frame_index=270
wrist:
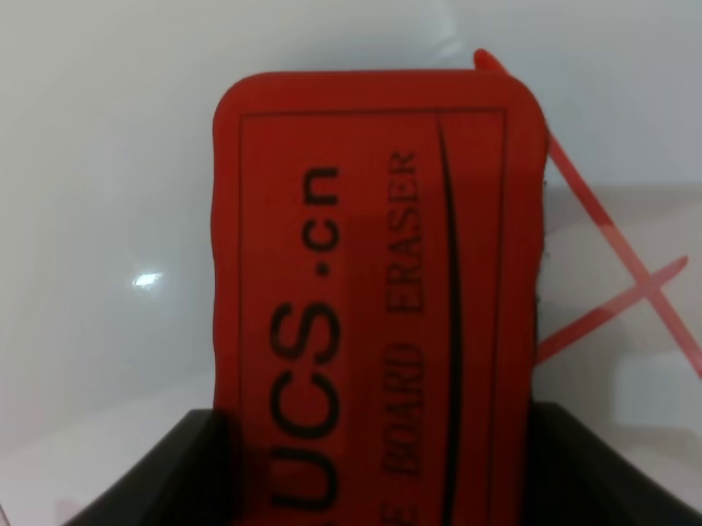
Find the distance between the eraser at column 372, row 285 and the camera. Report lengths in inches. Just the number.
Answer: 4.0
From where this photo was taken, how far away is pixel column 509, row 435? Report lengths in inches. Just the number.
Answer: 4.0
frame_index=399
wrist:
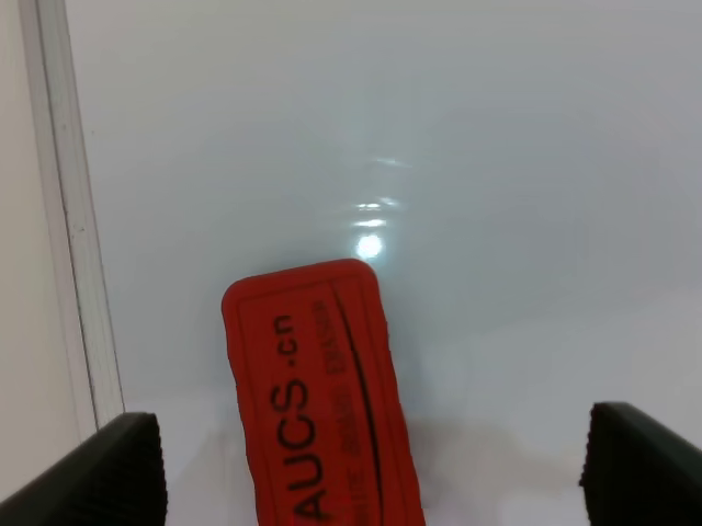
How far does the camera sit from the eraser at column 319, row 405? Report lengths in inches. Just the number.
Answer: 8.9
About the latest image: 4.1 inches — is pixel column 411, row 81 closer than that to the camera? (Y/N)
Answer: N.
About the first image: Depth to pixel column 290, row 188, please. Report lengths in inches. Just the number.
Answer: 4.0
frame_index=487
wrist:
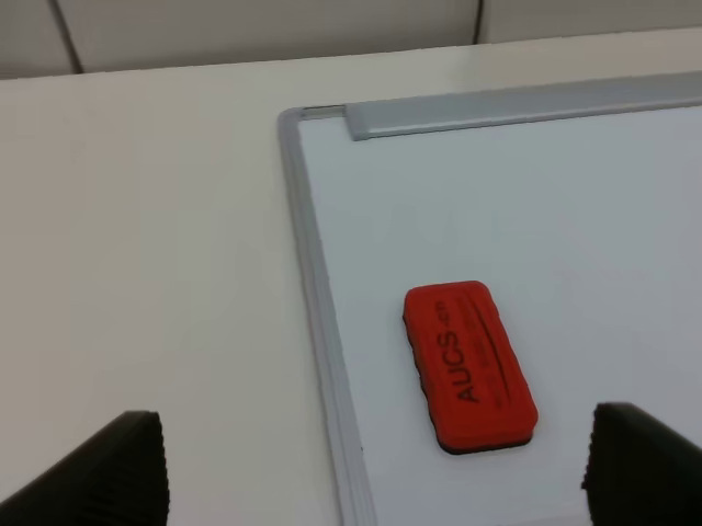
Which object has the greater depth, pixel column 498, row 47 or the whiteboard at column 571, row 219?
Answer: pixel column 498, row 47
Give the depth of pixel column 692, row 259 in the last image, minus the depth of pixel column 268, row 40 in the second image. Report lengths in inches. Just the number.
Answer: 9.0
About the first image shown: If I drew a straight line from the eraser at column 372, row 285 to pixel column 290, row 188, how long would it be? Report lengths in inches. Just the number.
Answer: 0.8
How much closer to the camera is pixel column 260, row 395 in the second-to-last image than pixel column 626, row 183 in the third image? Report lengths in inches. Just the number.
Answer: 12.0
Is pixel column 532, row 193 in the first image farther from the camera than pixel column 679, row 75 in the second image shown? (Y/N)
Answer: N.
